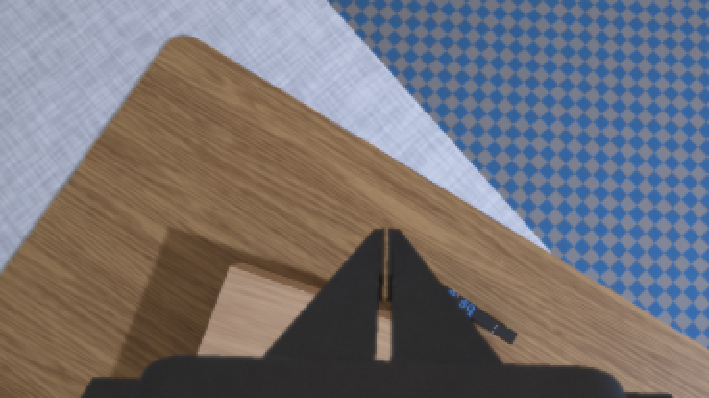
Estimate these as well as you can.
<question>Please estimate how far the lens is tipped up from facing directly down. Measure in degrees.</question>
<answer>4 degrees</answer>
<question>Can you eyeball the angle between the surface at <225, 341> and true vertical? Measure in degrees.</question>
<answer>90 degrees</answer>
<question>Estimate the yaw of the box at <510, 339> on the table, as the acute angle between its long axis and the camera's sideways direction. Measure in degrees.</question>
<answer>34 degrees</answer>
